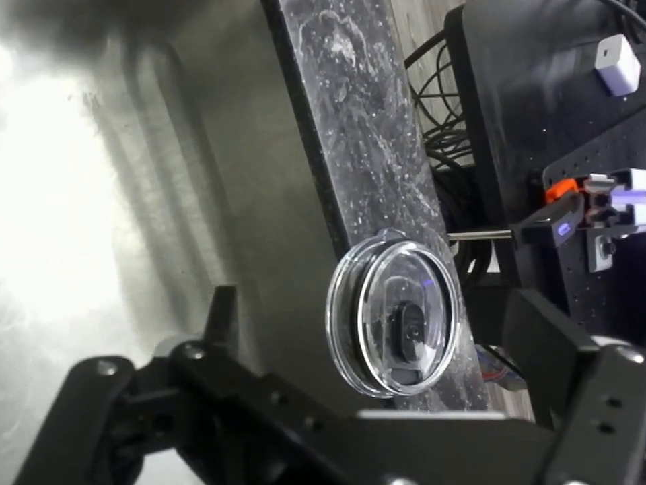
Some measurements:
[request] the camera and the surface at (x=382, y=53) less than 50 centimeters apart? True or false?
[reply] true
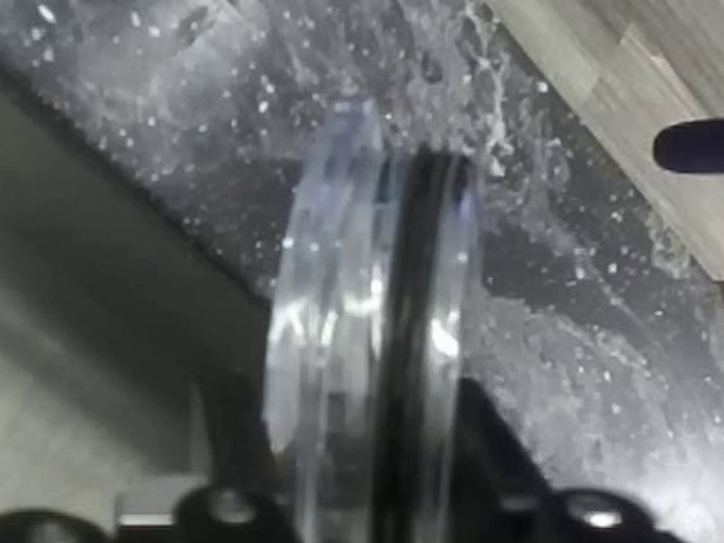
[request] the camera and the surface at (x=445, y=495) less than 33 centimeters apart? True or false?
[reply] true
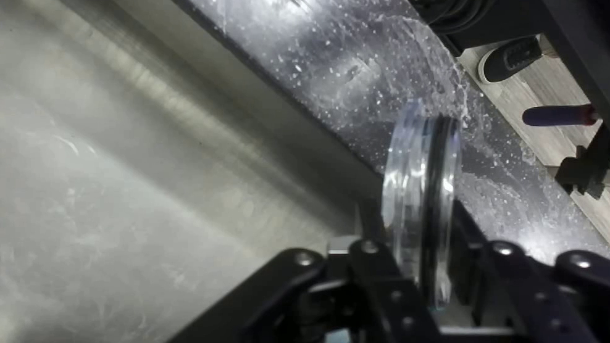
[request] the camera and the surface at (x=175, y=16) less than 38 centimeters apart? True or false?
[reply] true
